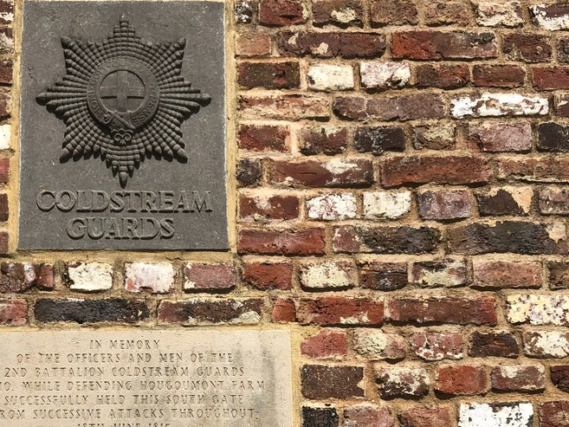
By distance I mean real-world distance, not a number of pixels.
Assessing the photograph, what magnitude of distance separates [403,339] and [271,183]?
2.17 ft

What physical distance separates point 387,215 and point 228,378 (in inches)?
29.5

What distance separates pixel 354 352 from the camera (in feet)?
9.18

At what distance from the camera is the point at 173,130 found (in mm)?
2920

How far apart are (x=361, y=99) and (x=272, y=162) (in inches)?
14.8

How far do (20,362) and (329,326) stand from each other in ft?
3.22

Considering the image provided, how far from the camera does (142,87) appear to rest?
2928 mm

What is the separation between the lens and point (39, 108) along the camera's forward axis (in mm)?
2888

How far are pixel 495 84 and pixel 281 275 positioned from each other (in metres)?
0.98

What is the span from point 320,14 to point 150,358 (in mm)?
1298

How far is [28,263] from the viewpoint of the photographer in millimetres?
2764

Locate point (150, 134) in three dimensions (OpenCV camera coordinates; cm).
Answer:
(-44, -26, 290)

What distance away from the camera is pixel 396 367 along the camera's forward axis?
281cm

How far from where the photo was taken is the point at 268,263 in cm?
285

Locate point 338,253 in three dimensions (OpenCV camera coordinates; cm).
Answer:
(17, 13, 288)

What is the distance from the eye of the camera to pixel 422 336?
2840 millimetres

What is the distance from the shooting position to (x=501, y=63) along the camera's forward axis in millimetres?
3102

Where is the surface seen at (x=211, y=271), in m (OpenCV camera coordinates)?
(-0.23, 0.19, 2.83)
